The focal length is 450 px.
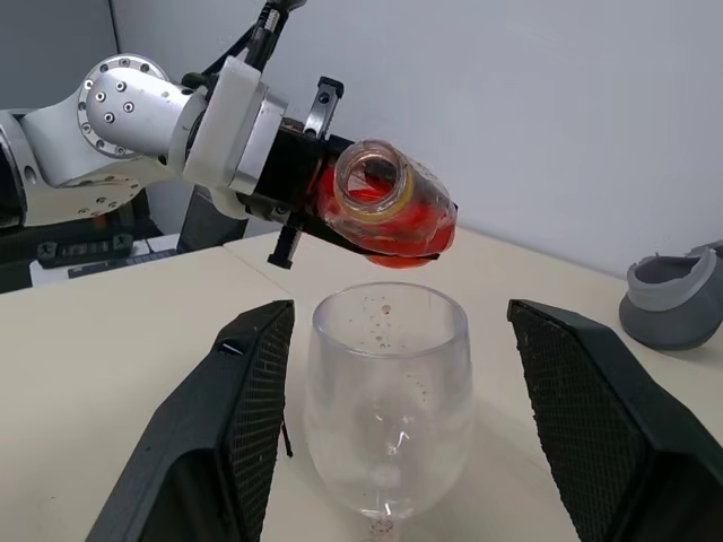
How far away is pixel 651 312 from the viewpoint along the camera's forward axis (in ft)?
1.378

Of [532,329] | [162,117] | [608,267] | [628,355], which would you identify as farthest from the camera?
[608,267]

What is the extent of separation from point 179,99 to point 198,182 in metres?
0.071

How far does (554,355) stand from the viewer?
0.265 ft

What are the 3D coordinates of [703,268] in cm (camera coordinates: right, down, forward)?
(30.7, -0.1, 38.9)

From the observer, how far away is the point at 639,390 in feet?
0.209

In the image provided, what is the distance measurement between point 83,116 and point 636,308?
48.0cm

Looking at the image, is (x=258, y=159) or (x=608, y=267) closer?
(x=258, y=159)

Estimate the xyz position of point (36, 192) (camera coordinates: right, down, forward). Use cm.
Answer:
(-17.1, -4.2, 23.7)

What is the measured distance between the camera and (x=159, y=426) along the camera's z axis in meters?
0.061

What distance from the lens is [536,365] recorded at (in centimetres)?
8.9

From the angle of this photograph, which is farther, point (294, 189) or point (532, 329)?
point (294, 189)

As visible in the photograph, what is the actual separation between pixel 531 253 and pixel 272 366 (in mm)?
646

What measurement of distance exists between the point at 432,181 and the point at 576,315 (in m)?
0.110

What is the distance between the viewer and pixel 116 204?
27.4 centimetres

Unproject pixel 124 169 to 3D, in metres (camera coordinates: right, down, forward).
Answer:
(-0.125, -0.054, 0.240)

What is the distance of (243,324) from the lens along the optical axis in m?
0.081

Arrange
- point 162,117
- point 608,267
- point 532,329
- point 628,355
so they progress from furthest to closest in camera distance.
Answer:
point 608,267 → point 162,117 → point 532,329 → point 628,355

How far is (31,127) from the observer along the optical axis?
23.3cm

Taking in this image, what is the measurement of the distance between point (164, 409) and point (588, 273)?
0.632m

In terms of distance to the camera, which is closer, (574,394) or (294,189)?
(574,394)

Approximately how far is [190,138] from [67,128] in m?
0.069

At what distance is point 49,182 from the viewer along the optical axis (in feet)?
0.775
